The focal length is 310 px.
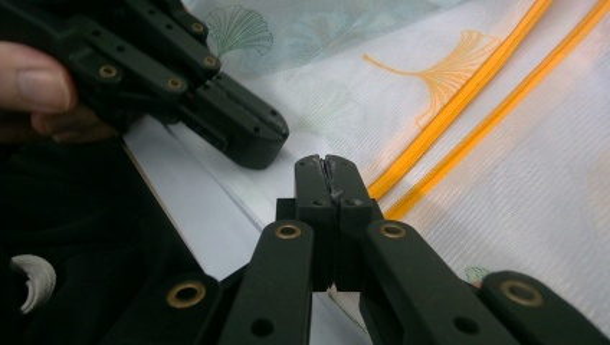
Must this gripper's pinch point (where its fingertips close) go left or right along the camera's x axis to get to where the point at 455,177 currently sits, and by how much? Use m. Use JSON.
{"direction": "right", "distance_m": 0.045}

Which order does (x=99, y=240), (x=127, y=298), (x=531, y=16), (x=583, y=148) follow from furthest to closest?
(x=99, y=240) > (x=127, y=298) > (x=531, y=16) > (x=583, y=148)

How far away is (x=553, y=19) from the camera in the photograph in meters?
0.13

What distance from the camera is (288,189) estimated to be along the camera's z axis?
133 millimetres

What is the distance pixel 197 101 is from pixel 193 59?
0.062ft

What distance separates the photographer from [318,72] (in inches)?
6.38

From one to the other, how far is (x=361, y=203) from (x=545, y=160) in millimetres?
74

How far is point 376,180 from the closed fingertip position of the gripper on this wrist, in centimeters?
2.1

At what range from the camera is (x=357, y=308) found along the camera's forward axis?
90 millimetres

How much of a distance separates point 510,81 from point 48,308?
0.27 m

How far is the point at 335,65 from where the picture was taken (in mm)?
161

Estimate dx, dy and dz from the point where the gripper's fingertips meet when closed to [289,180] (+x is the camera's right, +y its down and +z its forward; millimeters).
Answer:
(-15, -3, 23)

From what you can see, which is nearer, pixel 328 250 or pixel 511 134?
pixel 328 250

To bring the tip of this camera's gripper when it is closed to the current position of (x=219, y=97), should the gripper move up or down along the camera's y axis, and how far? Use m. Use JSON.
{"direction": "up", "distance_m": 0.036}

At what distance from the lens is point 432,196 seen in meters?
0.11

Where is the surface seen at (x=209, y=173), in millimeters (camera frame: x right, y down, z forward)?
(-46, 1, 152)

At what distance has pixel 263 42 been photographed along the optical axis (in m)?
0.18

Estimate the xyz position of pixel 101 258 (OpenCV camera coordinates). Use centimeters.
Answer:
(-14.2, 6.0, 21.7)

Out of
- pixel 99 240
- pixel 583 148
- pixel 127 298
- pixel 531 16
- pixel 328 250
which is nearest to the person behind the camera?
pixel 328 250

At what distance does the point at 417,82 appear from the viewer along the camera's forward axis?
0.454 ft

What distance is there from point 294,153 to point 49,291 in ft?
0.58

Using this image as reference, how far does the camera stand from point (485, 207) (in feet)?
0.34

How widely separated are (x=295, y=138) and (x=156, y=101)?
0.198 ft

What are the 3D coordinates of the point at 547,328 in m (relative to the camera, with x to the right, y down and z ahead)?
(0.037, 0.024, 0.047)

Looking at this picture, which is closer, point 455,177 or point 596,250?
point 596,250

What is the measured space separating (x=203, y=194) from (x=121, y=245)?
126 millimetres

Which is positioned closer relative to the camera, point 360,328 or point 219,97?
point 360,328
